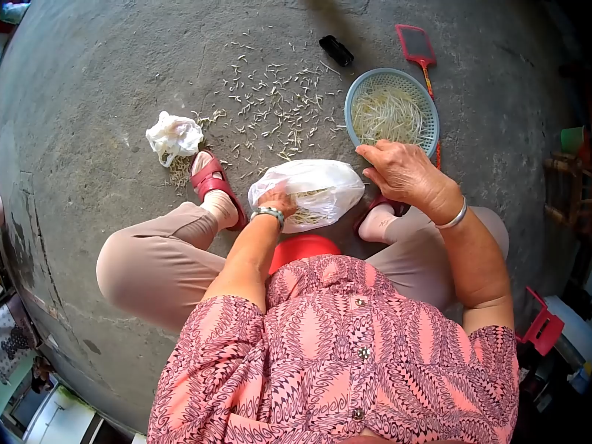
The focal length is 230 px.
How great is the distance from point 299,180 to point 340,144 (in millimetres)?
189

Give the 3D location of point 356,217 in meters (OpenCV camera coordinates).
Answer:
(0.186, -0.013, 0.687)

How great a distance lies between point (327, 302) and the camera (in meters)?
0.24

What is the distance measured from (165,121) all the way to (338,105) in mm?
509

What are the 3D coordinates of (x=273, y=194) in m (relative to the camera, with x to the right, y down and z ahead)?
(-0.054, -0.066, 0.538)

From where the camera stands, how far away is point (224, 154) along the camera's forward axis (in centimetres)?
62.3

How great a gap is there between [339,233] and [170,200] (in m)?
0.56

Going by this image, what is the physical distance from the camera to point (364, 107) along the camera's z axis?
56.9cm

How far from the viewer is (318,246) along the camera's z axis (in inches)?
25.81

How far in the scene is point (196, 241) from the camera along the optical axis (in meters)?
0.38

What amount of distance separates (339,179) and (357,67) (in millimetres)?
371

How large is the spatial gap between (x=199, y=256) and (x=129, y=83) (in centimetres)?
73.8

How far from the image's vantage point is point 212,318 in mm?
210

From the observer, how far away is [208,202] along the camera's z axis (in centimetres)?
54.5

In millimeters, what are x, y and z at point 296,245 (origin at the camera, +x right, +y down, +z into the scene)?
(3, 70, 665)

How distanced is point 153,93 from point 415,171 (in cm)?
77.7

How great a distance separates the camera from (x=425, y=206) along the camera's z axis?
0.25 m

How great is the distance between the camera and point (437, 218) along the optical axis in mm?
247
